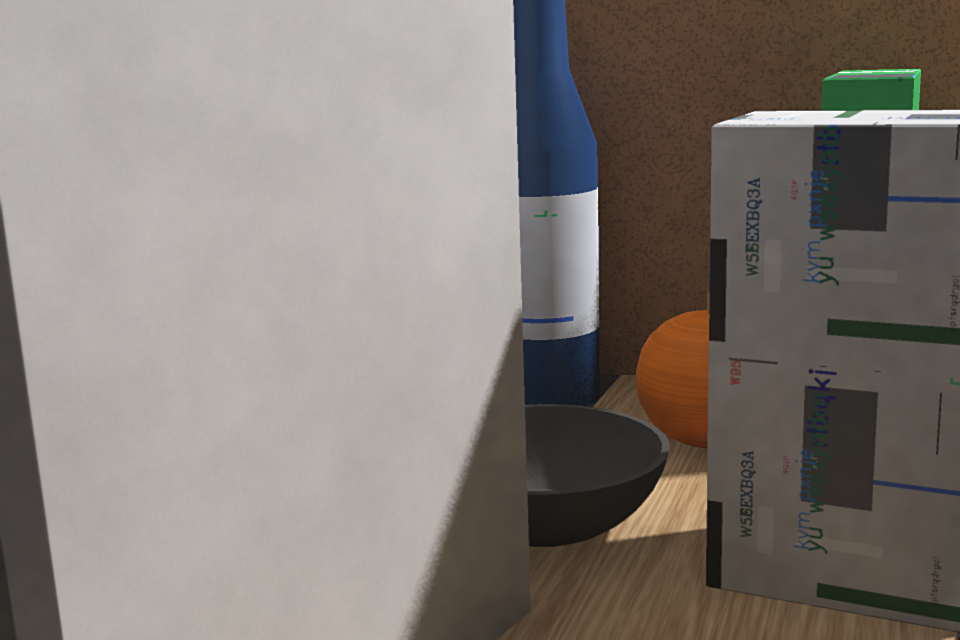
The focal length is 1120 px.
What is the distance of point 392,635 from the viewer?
0.323 meters

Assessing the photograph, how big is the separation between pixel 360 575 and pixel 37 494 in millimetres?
108

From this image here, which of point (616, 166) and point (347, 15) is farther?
point (616, 166)

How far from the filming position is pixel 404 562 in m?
0.324

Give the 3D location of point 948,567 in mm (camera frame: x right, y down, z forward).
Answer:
(151, 80, 362)

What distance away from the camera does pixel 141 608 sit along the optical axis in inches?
9.64

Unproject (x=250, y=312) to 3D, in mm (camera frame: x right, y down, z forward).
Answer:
(-54, -2, 262)

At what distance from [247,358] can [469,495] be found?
0.361ft

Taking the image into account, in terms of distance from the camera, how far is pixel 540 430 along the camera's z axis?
1.630 feet

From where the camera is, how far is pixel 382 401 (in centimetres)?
30.8

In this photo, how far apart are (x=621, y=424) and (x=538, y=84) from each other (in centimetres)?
18.6

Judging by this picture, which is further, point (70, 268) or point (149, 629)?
point (149, 629)

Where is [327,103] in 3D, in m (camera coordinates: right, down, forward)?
(-0.038, -0.053, 0.277)

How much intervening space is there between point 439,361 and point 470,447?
34 mm

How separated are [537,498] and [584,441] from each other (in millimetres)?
92

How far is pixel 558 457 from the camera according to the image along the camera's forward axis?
0.492 metres

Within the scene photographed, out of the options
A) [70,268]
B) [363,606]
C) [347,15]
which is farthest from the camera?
[363,606]

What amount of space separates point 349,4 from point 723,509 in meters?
0.218

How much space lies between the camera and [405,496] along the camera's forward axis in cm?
32.1

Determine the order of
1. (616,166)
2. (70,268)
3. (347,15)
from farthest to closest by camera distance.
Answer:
(616,166)
(347,15)
(70,268)

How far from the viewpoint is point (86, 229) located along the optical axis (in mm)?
223

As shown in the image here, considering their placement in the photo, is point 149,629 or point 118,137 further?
point 149,629

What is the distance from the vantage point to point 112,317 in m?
0.230
